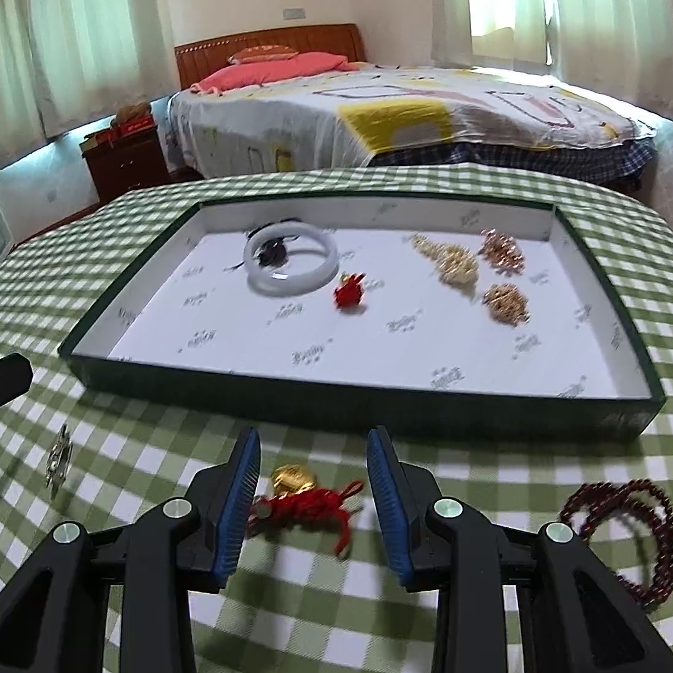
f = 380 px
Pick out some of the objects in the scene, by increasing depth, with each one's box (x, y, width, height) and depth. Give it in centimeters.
- small red ornament: [248, 480, 116, 77], 13.6 cm
- silver hair clip: [46, 423, 27, 74], 17.3 cm
- beige beaded jewelry: [483, 284, 46, 42], 20.9 cm
- small red ornament: [333, 274, 32, 35], 23.3 cm
- beige beaded jewelry: [411, 233, 68, 54], 23.7 cm
- white ring bangle: [243, 221, 97, 75], 25.4 cm
- bed: [168, 24, 487, 160], 51.2 cm
- red pillow: [190, 52, 168, 42], 166.2 cm
- red pillow: [228, 45, 71, 20], 171.0 cm
- brown wooden nightstand: [82, 126, 89, 79], 178.7 cm

